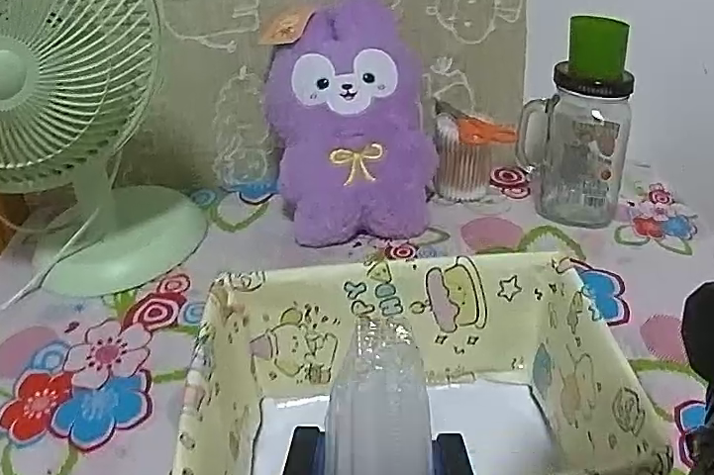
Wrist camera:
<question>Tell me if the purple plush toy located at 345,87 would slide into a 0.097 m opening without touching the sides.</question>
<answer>nope</answer>
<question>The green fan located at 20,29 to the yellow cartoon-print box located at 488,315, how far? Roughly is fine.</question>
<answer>0.34 m</answer>
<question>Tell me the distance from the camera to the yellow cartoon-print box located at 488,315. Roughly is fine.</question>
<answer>0.34 m</answer>
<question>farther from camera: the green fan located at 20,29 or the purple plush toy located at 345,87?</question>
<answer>the purple plush toy</answer>
